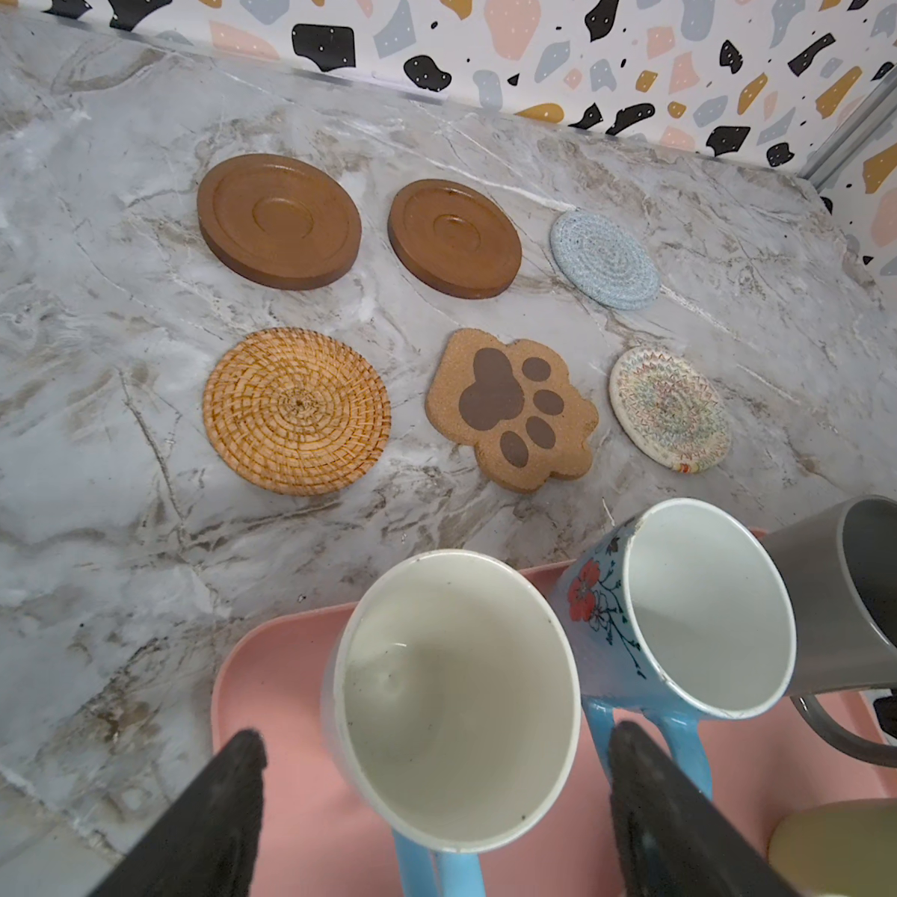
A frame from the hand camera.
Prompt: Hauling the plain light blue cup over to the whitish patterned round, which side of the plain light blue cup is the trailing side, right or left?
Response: left

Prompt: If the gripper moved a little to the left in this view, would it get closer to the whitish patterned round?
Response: no

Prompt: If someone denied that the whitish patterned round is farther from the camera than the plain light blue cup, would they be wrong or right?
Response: wrong

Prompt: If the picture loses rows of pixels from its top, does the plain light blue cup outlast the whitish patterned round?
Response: yes

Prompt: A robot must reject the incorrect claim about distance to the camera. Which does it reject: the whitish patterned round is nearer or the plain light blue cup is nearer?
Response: the whitish patterned round is nearer

